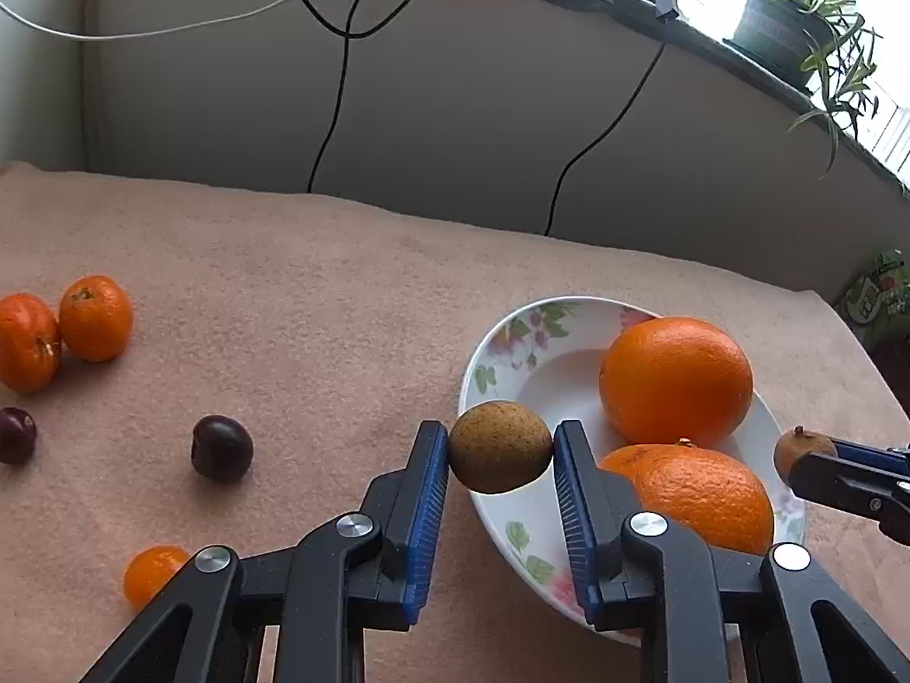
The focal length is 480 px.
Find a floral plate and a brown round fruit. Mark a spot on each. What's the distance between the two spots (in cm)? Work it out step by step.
Floral plate: at (503, 363), depth ≈ 20.4 cm
Brown round fruit: at (501, 446), depth ≈ 11.1 cm
Gap in the image plane ≈ 1.0 cm
Depth gap = 20.4 − 11.1 = 9.3 cm
Distance = √(gap in the image plane² + depth gap²) = √(1.0² + 9.3²) = 9.4 cm
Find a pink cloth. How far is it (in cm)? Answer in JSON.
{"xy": [323, 292], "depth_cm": 23.0}
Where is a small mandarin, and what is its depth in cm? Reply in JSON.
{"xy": [153, 573], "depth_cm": 9.8}
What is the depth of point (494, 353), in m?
0.201
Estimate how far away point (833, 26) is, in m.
0.365
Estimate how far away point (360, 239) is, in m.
0.269
